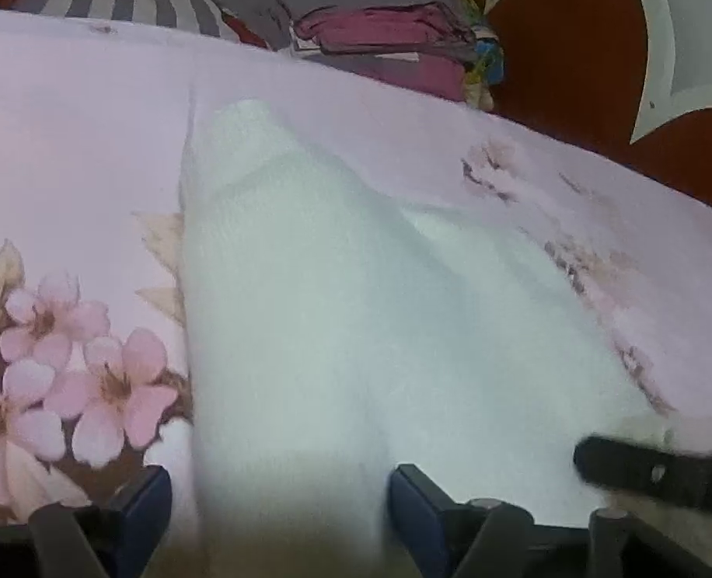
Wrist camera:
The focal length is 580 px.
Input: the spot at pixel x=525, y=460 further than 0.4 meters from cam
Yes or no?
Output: no
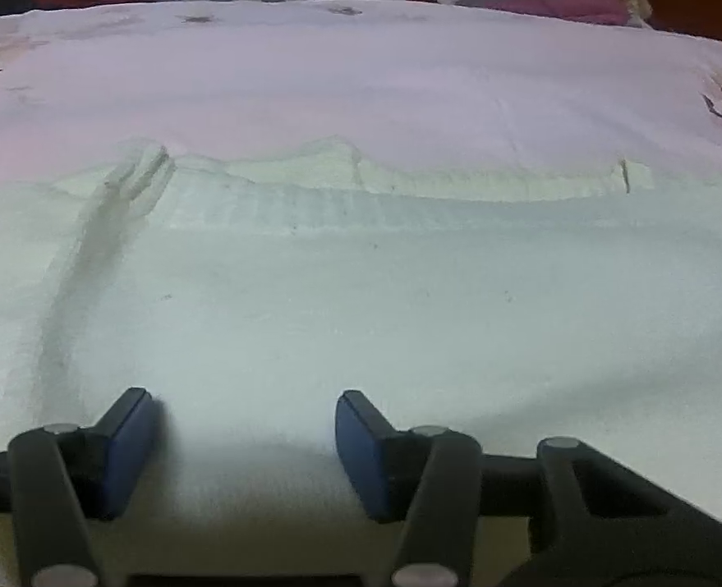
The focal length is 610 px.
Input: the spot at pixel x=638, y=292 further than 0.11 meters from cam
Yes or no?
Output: yes
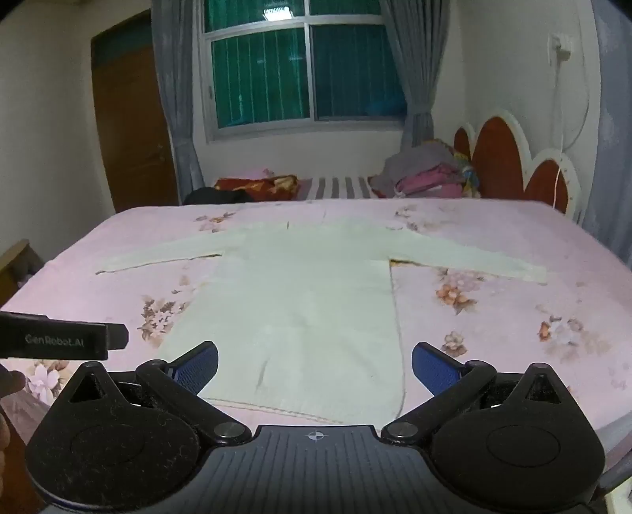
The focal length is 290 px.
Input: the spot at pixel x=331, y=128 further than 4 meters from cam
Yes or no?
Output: no
